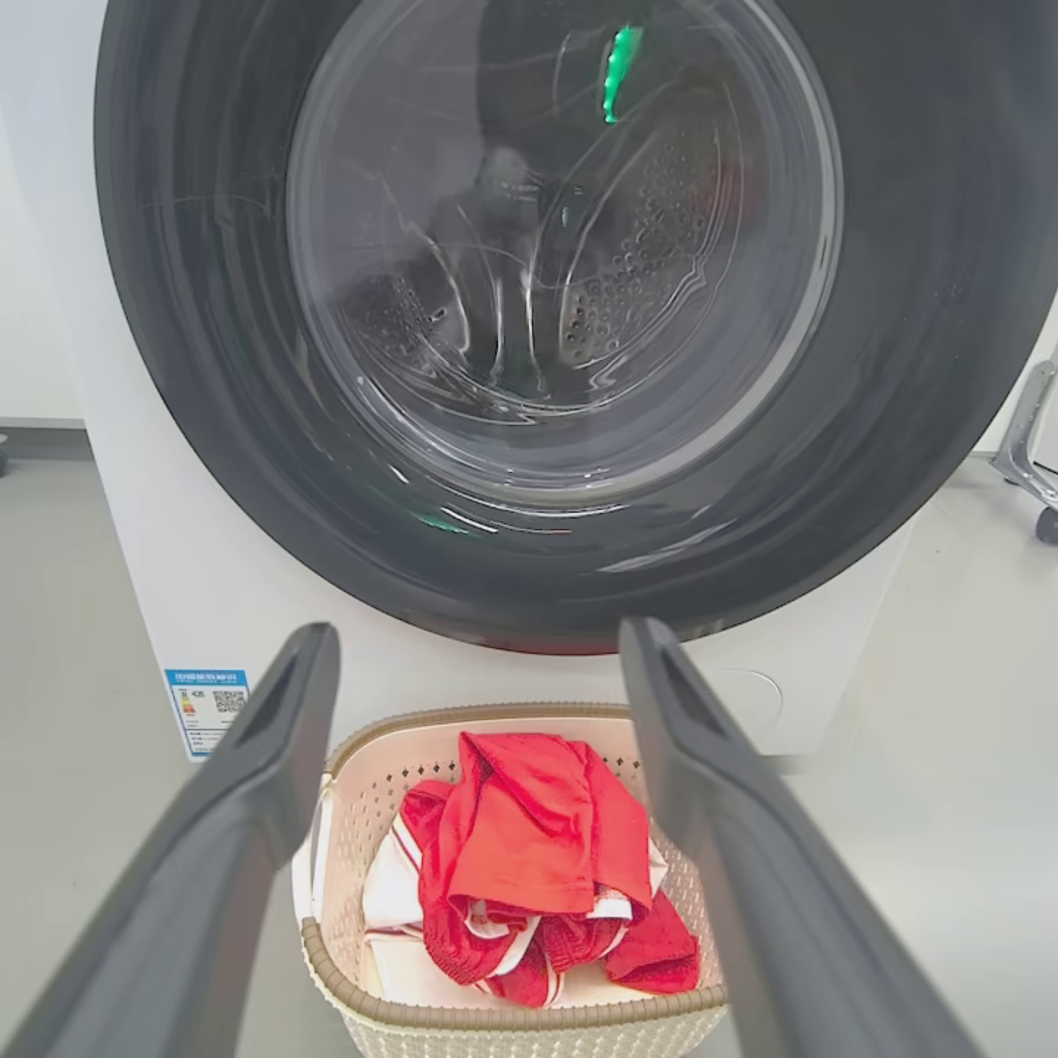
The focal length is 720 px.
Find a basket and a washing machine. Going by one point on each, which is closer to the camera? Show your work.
Basket: at (400, 751), depth ≈ 49.5 cm
Washing machine: at (550, 281), depth ≈ 44.3 cm
Comparison: 44.3 < 49.5
Answer: washing machine
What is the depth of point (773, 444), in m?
0.40
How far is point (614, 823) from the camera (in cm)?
45.1
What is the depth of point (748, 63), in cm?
35.8
